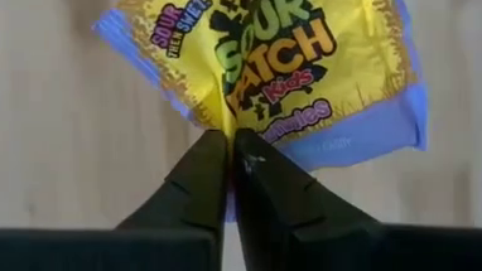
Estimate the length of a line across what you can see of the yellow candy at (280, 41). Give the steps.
Actual span ≈ 6.7 cm
Opposite edges: (151, 82), (402, 3)
Span in the image = sqrt((402 - 151)^2 + (82 - 3)^2) = 263 px
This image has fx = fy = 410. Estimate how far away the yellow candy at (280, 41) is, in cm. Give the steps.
Depth = focal length * actual span / span in the image = 410 * 6.7 / 263 = 10.4 cm
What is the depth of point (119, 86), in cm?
16.1
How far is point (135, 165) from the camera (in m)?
0.160
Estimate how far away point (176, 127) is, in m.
0.161
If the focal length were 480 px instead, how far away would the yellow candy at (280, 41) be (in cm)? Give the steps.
Depth = focal length * actual span / span in the image = 480 * 6.7 / 263 = 12.2 cm
